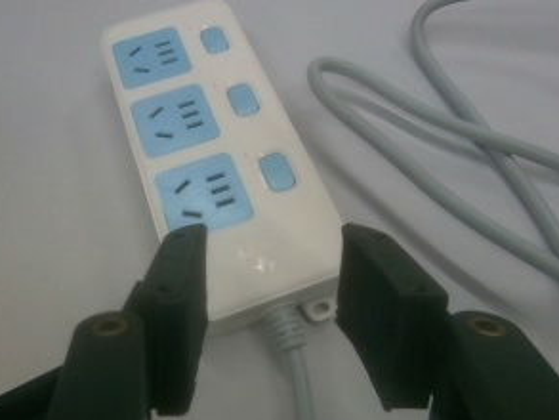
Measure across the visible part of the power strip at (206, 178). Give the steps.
Physical size ≈ 7.0 cm
Edge pixels: (151, 207), (296, 134)
Size in pixels = √((296 - 151)² + (207 - 134)²) = 162 px
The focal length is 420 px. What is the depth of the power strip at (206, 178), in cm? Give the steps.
Distance = focal length · physical size / size in pixels = 420 · 7.0 / 162 = 18.1 cm
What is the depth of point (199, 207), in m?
0.17
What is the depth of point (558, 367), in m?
0.17
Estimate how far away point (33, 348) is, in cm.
17.8
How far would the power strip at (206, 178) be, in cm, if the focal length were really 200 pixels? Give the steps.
Distance = focal length · physical size / size in pixels = 200 · 7.0 / 162 = 8.6 cm
